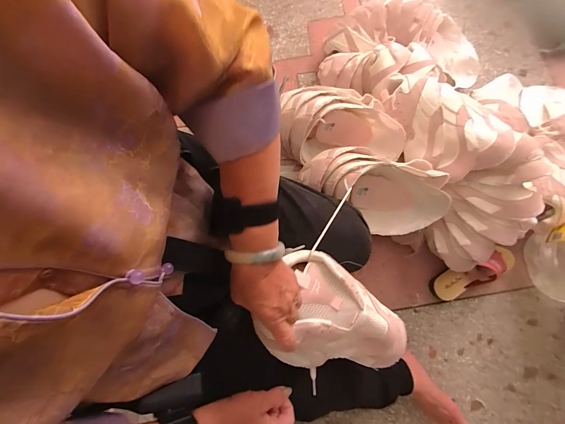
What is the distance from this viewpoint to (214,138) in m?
0.276

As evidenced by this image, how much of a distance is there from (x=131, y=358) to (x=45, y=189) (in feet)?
0.656

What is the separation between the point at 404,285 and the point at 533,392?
1.284 feet

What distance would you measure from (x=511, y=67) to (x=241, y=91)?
1050 millimetres

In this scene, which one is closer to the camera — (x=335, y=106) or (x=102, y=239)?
(x=102, y=239)

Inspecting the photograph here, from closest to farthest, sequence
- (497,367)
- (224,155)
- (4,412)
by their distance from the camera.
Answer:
(4,412), (224,155), (497,367)

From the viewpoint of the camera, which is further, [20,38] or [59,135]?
[59,135]

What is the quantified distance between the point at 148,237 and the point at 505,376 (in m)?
0.927

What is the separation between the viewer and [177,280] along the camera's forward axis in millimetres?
307

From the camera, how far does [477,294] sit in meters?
0.781

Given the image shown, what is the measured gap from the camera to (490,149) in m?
0.562

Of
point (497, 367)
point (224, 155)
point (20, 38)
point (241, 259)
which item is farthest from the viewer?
point (497, 367)

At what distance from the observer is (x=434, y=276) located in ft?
2.565

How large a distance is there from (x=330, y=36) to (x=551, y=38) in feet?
2.299

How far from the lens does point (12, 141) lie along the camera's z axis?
15.7 centimetres

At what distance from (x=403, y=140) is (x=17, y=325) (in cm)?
65.7

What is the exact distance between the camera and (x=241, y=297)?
324mm

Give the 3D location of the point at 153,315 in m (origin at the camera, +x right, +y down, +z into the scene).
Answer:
(-0.125, 0.100, 0.290)

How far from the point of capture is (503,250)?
0.787 metres

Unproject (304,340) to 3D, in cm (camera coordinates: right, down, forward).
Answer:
(2.8, 16.1, 37.6)

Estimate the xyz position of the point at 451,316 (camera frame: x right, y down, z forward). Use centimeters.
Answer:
(44.0, 27.1, 78.0)

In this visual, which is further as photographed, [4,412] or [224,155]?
[224,155]

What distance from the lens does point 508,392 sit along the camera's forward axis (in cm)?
74.3
